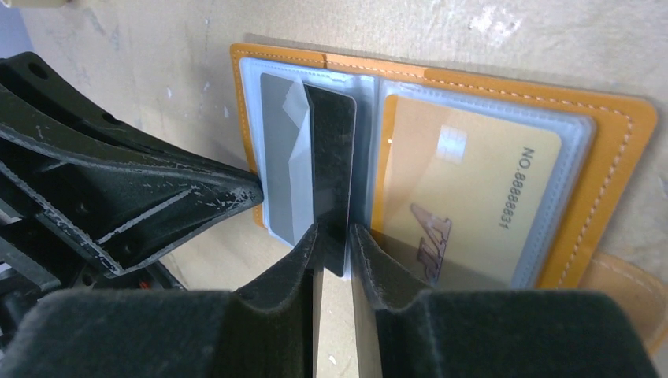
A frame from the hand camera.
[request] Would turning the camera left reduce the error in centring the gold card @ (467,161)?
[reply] no
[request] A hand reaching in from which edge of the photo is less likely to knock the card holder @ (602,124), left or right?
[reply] left
